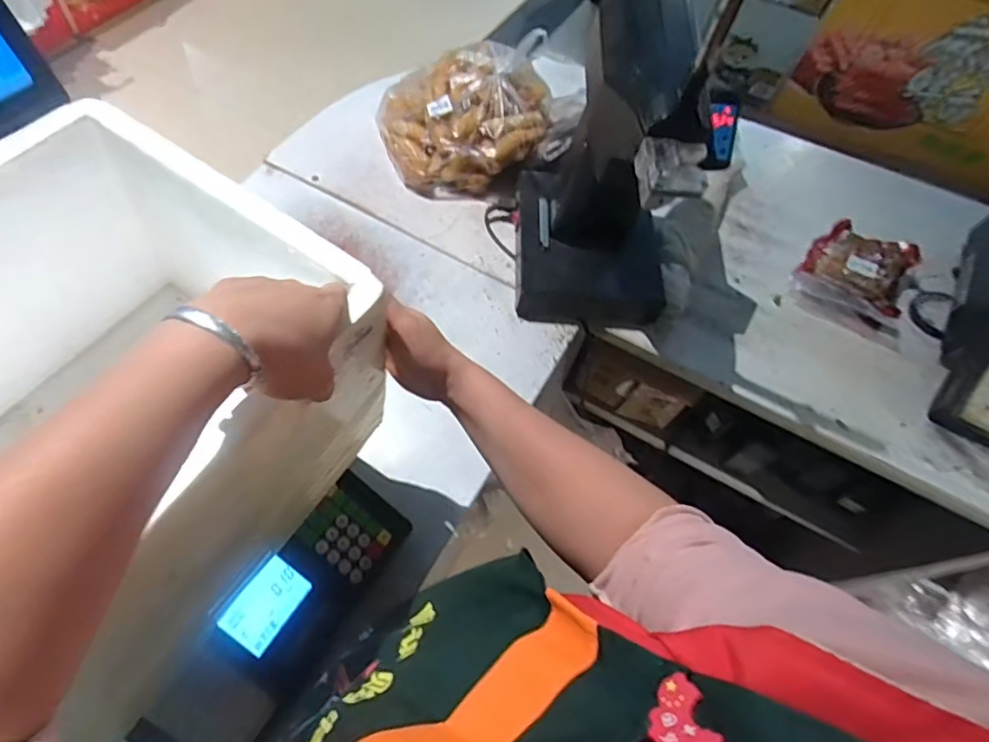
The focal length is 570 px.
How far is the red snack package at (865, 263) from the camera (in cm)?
88.4
